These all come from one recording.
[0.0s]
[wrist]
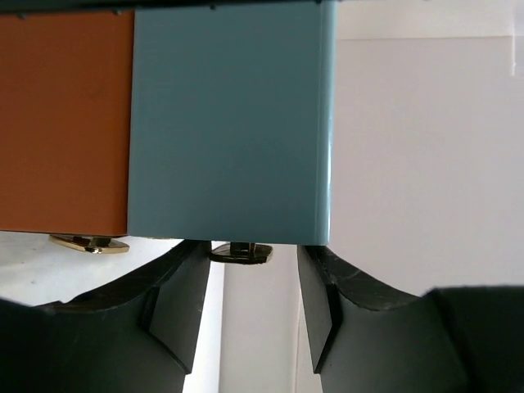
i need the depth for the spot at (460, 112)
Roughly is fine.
~563 mm.
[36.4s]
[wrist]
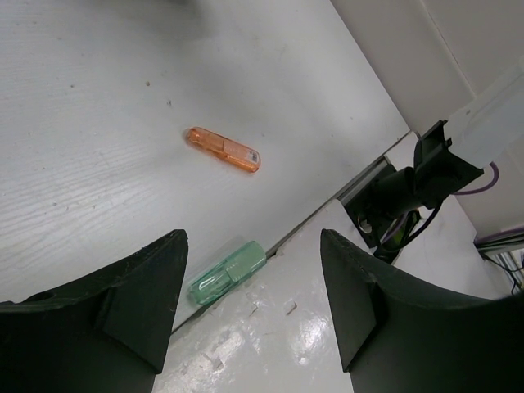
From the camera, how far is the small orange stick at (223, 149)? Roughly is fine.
~334 mm.
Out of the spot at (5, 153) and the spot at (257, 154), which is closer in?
The spot at (5, 153).
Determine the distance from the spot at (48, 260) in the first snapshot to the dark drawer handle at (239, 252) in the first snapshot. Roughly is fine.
~120 mm.
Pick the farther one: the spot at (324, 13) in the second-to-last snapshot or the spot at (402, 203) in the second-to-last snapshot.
The spot at (402, 203) in the second-to-last snapshot.
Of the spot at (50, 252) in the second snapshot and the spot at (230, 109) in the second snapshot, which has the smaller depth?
The spot at (50, 252) in the second snapshot.
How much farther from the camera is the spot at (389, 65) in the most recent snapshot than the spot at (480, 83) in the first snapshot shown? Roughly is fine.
141 mm.
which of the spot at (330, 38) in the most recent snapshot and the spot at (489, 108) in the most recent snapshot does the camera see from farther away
The spot at (330, 38) in the most recent snapshot.
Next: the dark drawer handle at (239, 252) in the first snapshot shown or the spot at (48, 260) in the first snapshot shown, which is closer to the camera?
The dark drawer handle at (239, 252) in the first snapshot shown.
